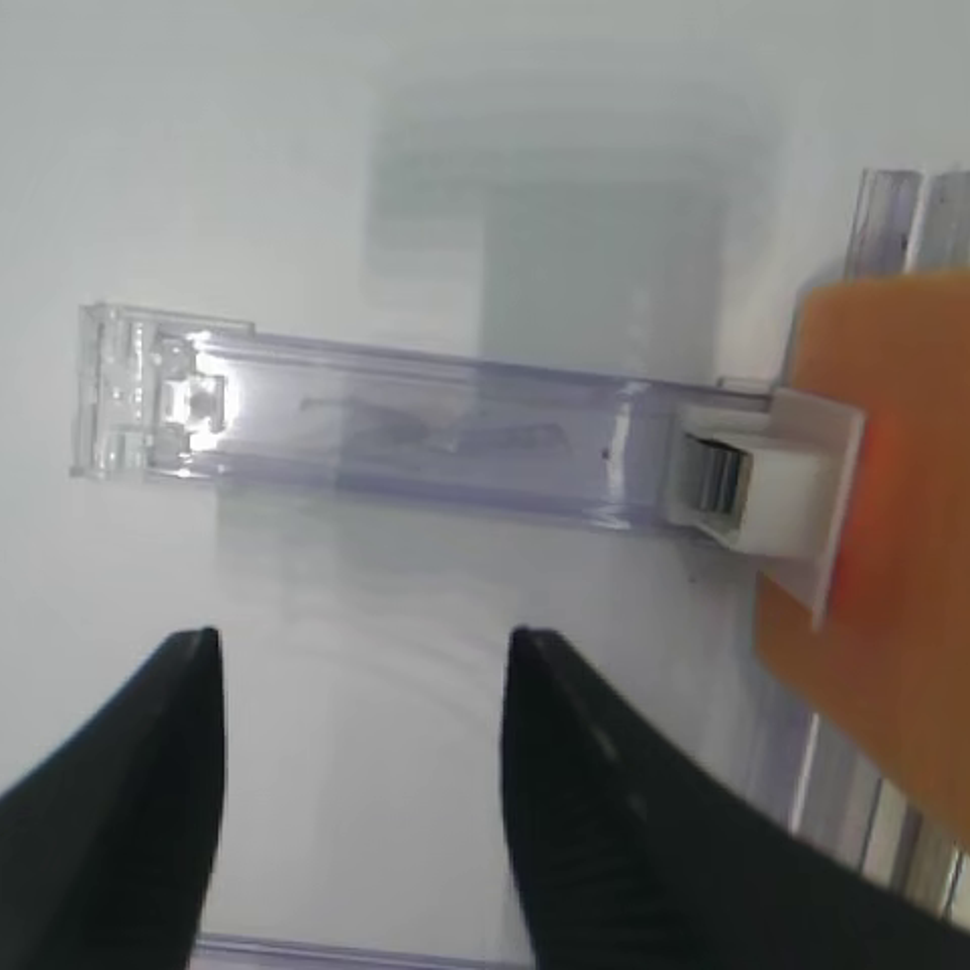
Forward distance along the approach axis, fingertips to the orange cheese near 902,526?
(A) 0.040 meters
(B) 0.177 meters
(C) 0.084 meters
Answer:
A
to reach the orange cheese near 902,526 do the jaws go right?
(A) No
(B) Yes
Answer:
B
